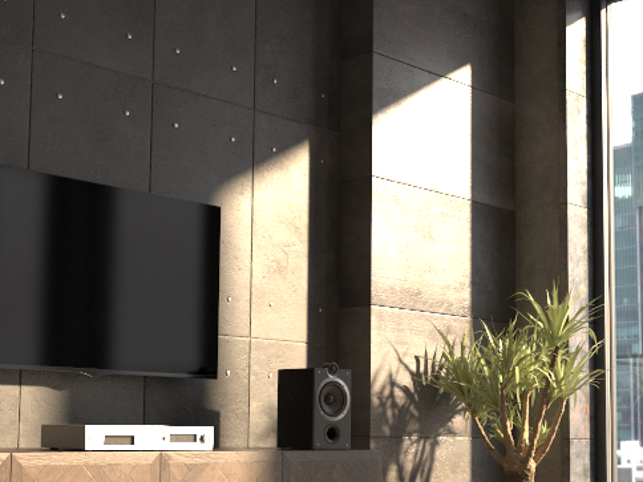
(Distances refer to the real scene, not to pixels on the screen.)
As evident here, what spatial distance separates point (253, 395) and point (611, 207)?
235 cm

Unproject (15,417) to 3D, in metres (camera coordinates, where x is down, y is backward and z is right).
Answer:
(0.64, -4.15, -1.11)

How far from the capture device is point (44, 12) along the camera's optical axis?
4.43 m

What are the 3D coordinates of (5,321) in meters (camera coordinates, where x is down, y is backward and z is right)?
(0.28, -4.07, -1.11)

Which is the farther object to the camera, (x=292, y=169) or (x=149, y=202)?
(x=292, y=169)

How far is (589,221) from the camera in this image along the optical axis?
6279mm

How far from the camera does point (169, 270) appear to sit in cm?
466

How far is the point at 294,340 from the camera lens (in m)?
5.28

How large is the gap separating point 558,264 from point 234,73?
2.07m

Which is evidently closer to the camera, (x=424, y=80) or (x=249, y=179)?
(x=249, y=179)

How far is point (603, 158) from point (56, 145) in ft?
10.3

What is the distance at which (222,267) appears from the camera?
4993mm

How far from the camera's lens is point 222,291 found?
4981mm

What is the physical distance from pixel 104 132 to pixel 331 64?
1453mm

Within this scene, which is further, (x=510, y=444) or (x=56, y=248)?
(x=510, y=444)

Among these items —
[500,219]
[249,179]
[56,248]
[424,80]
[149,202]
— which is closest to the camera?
[56,248]

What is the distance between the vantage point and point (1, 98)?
167 inches

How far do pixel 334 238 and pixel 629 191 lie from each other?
1.70 m

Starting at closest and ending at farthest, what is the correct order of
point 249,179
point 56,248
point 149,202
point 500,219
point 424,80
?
point 56,248 → point 149,202 → point 249,179 → point 424,80 → point 500,219

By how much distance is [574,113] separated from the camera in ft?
20.6

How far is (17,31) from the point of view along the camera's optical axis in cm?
433

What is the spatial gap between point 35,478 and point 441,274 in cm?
276

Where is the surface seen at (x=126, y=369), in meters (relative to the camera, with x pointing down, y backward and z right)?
(0.49, -4.45, -0.75)
